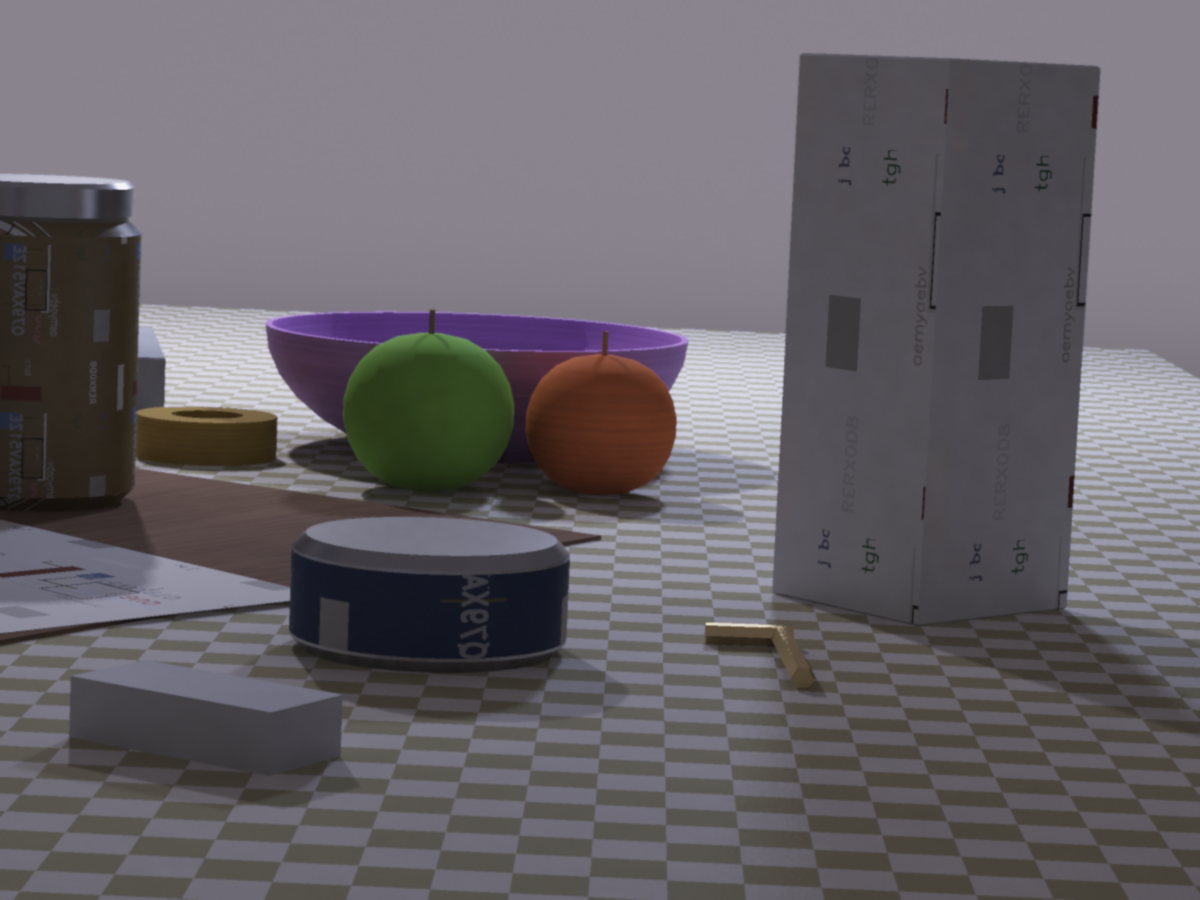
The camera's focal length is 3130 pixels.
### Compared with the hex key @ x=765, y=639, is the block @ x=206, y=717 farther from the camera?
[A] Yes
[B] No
B

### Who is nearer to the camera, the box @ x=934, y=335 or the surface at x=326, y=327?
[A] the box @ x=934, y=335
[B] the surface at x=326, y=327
A

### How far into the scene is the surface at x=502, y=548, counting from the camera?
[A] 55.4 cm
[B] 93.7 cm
B

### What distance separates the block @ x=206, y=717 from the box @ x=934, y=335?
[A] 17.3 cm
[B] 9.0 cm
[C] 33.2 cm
C

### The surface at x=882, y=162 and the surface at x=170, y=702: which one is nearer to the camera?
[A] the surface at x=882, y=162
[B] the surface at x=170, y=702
B

